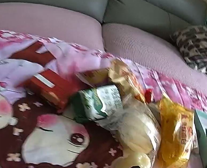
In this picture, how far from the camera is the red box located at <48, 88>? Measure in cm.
about 21.5 cm
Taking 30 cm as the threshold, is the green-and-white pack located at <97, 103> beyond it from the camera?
no
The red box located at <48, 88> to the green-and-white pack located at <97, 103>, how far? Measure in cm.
about 6.9 cm
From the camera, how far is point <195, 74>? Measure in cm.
about 61.3 cm
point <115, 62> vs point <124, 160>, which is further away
point <115, 62>
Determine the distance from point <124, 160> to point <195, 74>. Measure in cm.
about 59.1 cm
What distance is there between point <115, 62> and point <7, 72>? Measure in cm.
about 17.7 cm
